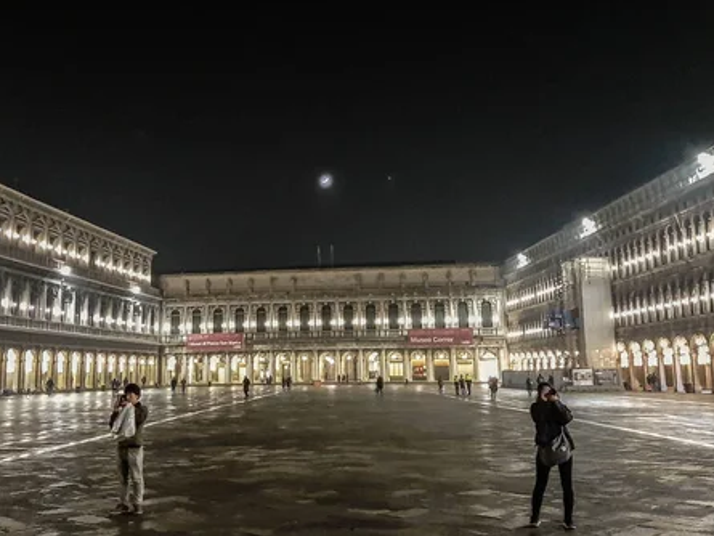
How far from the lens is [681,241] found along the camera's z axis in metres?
47.3

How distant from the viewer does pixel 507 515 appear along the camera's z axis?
26.5 ft

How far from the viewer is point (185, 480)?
10765mm

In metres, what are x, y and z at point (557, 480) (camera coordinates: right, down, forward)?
(2.99, 3.18, 10.87)

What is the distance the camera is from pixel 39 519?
7902mm

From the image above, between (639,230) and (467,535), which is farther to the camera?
(639,230)

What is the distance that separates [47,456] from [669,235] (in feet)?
147

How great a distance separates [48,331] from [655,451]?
53.6m

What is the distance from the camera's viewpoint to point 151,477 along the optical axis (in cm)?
1105

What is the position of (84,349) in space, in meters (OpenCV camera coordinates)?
(-24.85, 7.39, 64.09)

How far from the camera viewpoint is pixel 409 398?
42502 millimetres

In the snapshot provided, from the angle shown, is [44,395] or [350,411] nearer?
[350,411]

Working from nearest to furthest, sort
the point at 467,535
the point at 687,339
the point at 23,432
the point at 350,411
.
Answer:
the point at 467,535
the point at 23,432
the point at 350,411
the point at 687,339

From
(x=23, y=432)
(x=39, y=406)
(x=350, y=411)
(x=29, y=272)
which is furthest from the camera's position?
(x=29, y=272)

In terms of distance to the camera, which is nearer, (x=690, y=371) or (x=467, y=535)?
(x=467, y=535)

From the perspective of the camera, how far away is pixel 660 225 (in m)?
49.7

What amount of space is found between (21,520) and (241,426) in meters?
14.3

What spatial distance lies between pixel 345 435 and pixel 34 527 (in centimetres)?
1143

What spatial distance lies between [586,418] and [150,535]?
66.8 feet

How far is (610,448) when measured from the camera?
49.6 feet

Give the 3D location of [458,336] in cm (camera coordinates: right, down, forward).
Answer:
(1042, 705, 7446)

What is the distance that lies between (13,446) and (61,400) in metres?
29.8

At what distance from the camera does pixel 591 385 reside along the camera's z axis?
4723 centimetres
